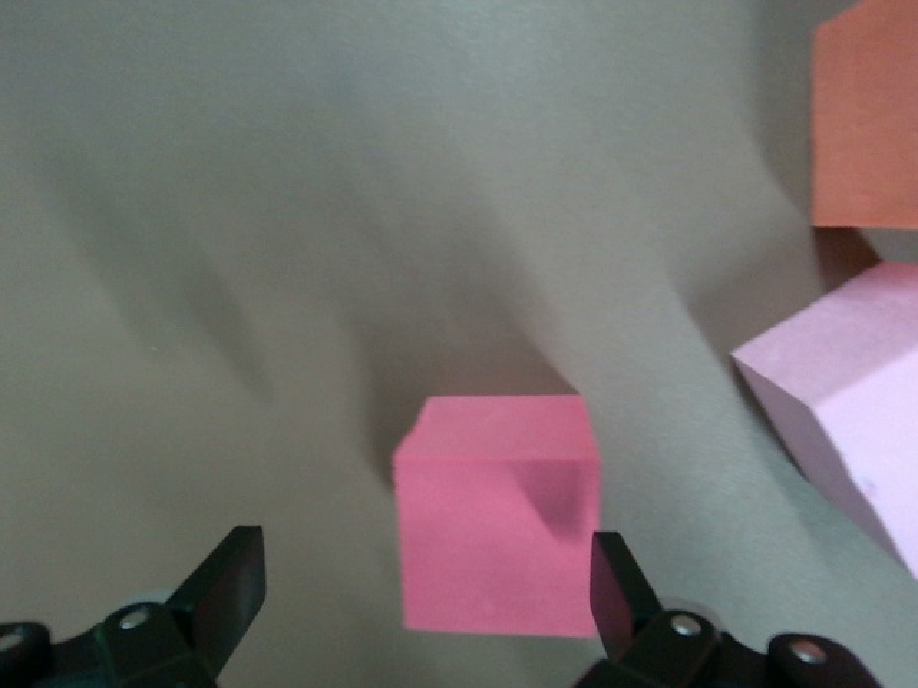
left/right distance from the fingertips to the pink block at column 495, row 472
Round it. right by 2 cm
